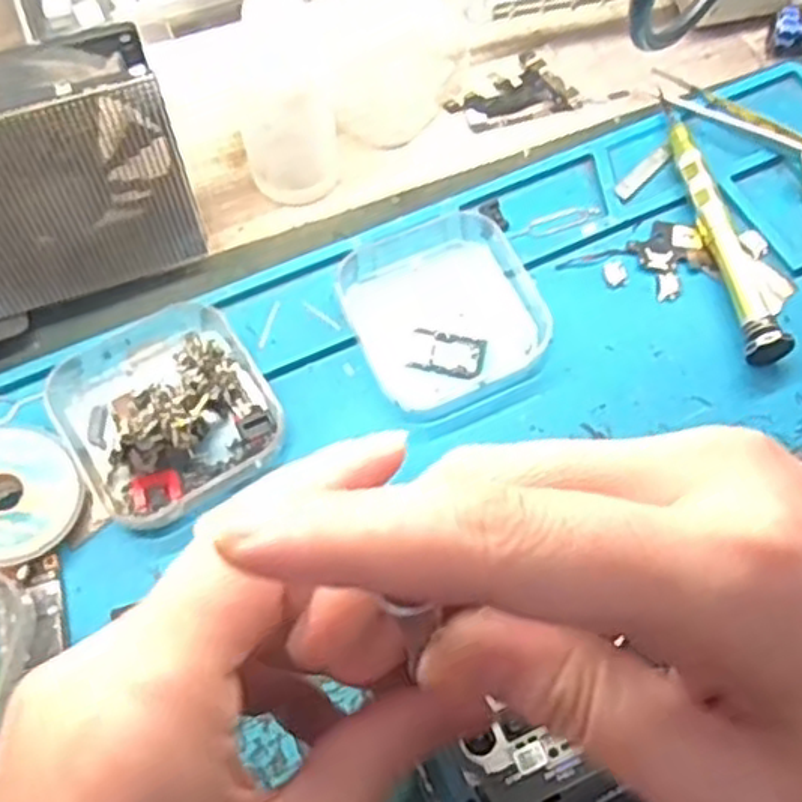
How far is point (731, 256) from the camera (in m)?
0.327
